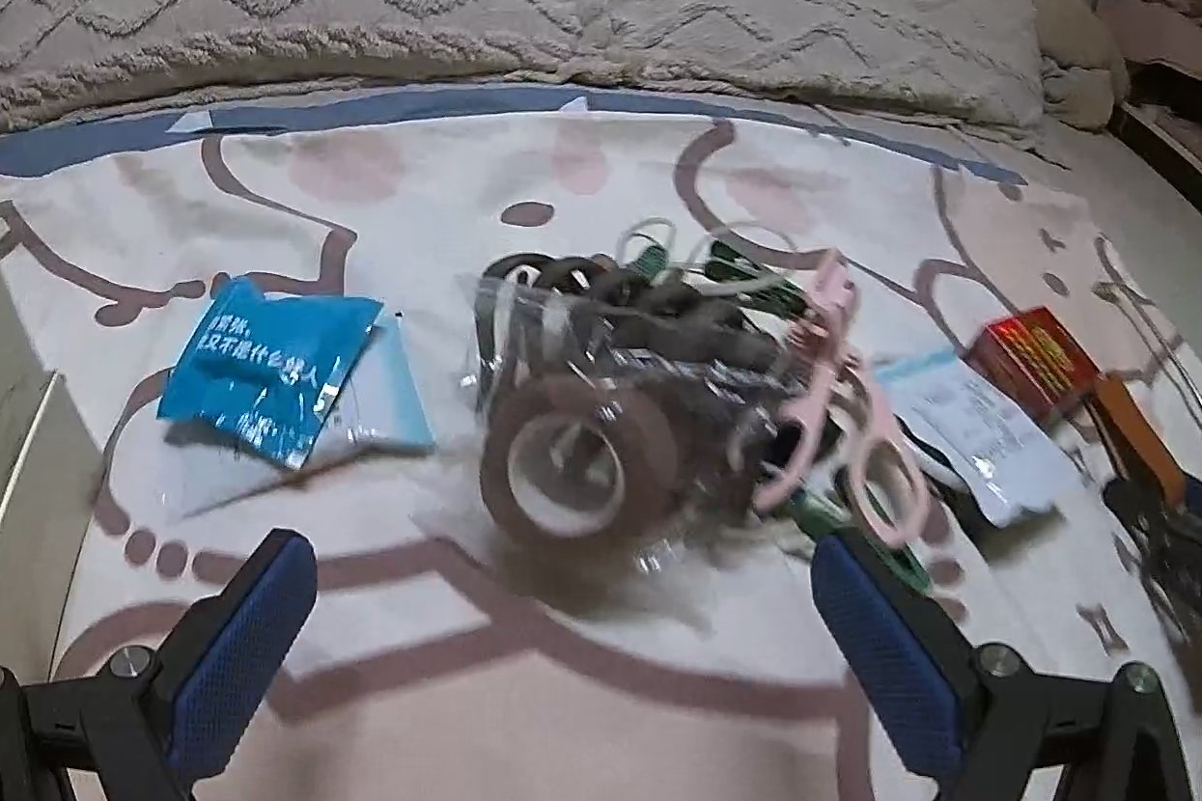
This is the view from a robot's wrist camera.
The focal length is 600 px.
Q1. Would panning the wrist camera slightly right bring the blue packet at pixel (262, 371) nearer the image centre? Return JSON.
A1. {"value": "no"}

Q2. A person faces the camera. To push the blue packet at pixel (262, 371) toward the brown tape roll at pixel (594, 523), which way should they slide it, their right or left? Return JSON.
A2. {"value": "left"}

